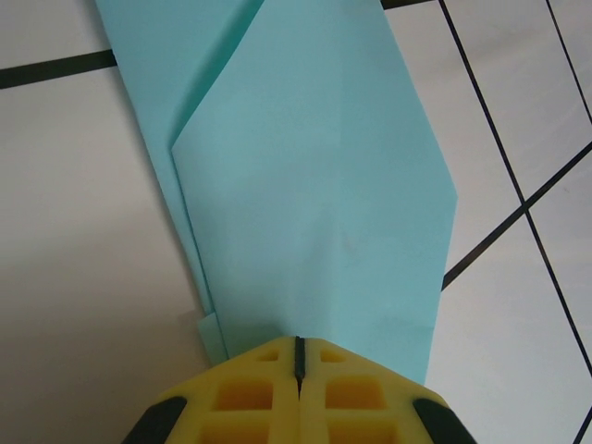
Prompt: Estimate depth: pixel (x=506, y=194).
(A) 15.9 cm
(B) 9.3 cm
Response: A

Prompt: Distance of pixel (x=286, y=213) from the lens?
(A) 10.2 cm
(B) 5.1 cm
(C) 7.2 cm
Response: A

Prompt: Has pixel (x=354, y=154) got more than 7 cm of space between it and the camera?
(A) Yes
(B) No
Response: A

